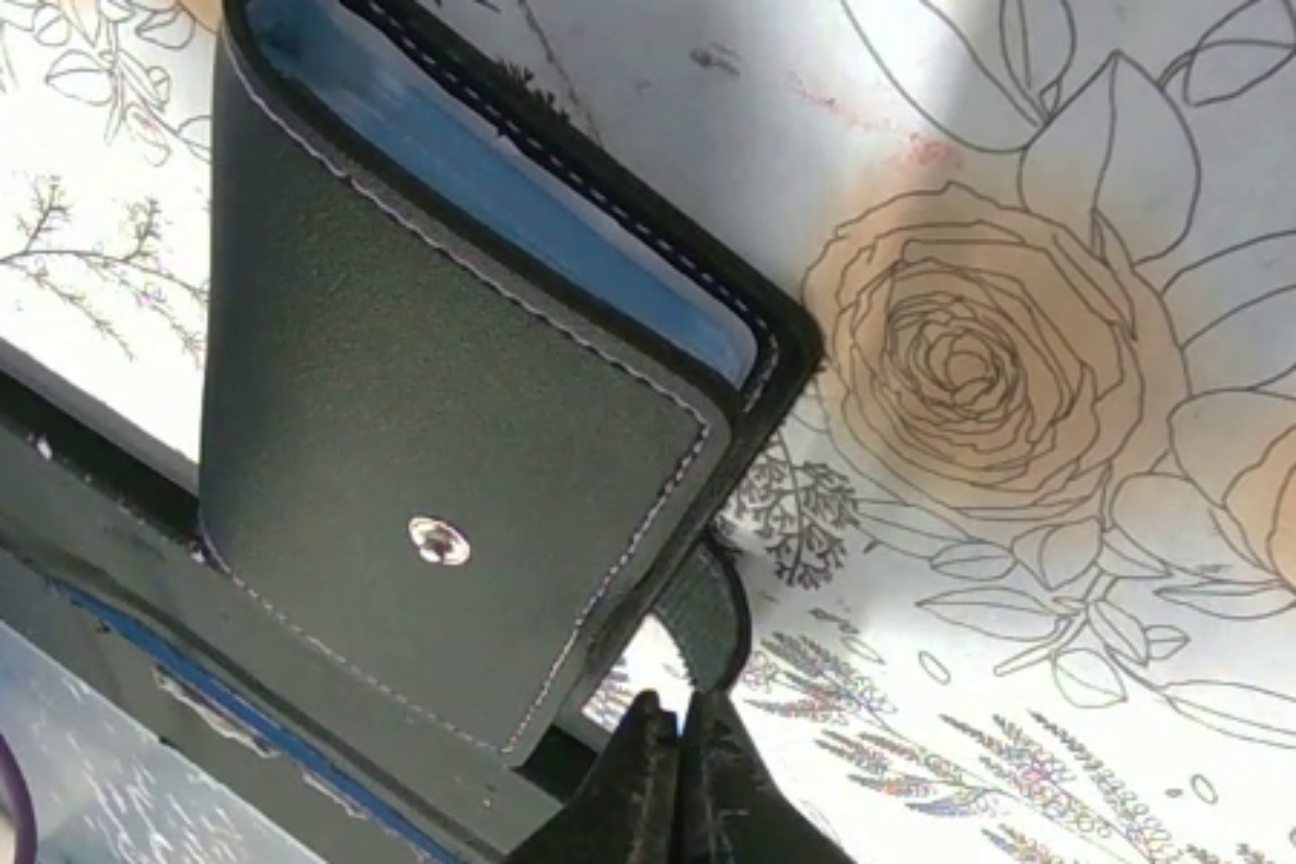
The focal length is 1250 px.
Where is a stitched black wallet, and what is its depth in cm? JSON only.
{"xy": [505, 361], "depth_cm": 14.1}
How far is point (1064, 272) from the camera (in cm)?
11.3
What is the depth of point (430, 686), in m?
0.205
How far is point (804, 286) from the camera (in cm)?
13.1
